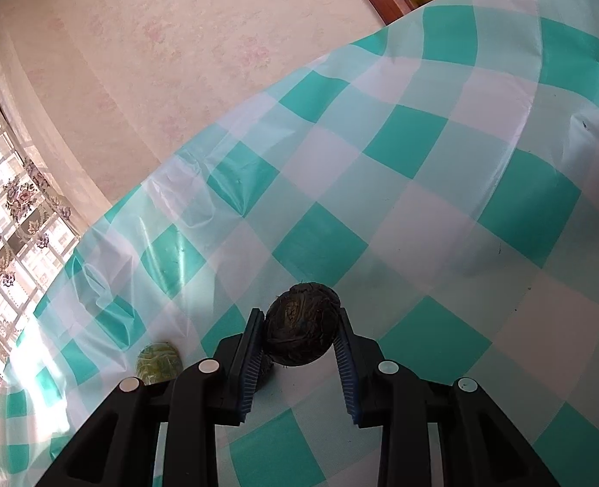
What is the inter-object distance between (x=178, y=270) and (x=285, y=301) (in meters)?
0.18

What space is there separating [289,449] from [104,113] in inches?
38.17

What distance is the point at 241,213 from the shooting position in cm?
25.1

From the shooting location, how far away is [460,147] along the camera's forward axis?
0.15 metres

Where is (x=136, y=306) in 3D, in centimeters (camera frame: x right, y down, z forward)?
(-18.1, 6.9, 25.0)

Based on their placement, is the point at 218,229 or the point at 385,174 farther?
the point at 218,229

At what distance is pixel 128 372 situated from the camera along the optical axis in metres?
0.24

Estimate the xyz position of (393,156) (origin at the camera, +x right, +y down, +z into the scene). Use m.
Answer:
(0.071, -0.066, 0.187)

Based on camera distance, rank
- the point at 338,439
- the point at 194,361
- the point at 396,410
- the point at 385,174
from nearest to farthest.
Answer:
1. the point at 396,410
2. the point at 338,439
3. the point at 385,174
4. the point at 194,361

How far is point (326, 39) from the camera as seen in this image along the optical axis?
0.40 metres

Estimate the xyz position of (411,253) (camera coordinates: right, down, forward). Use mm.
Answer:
(74, 6, 166)

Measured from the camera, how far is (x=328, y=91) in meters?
0.23

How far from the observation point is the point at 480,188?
135 mm

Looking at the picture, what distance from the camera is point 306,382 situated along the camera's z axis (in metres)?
0.15

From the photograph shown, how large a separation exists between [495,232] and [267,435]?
18.9cm

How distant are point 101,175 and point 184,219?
61.5 centimetres

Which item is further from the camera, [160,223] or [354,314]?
[160,223]

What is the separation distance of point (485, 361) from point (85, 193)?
0.99 m

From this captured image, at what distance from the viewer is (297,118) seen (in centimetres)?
24.2

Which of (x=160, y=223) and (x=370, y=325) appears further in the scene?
(x=160, y=223)

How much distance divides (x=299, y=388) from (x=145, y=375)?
0.16m

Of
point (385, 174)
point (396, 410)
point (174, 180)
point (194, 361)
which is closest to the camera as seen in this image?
point (396, 410)

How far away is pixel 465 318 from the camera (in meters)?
0.13
